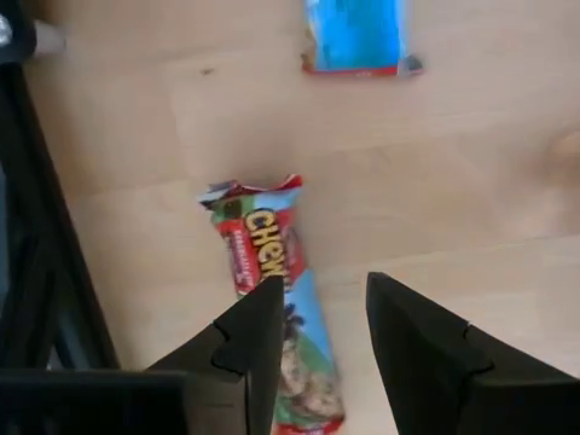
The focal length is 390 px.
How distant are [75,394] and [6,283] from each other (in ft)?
0.430

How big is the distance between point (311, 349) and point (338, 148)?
0.086 m

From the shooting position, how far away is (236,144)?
0.535ft

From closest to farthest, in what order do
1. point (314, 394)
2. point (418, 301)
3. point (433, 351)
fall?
point (433, 351) < point (418, 301) < point (314, 394)

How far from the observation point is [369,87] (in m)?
0.154

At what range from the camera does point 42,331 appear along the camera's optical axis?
0.148 metres

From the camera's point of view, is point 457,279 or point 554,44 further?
point 457,279

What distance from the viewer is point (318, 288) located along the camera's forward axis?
0.601 feet

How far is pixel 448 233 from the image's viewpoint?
0.564 ft

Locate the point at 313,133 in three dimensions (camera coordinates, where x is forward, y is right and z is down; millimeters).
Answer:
(160, 9, -34)

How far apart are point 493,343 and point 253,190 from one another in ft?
0.335

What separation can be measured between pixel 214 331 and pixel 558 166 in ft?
0.516

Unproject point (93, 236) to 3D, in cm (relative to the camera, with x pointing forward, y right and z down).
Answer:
(17.8, -9.1, 0.9)

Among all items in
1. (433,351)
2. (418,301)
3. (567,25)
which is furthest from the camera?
(567,25)

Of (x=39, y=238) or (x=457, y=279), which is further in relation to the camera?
(x=457, y=279)

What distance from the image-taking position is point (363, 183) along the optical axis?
0.166 metres

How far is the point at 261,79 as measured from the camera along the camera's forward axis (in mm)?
154

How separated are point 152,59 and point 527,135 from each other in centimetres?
15.1

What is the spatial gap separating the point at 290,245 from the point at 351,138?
5.0 cm

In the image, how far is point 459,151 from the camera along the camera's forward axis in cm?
16.0

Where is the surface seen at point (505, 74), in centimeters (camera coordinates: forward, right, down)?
(15.0, 8.2, -5.4)

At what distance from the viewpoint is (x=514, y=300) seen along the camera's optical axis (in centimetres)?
18.1

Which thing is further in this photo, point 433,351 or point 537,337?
point 537,337
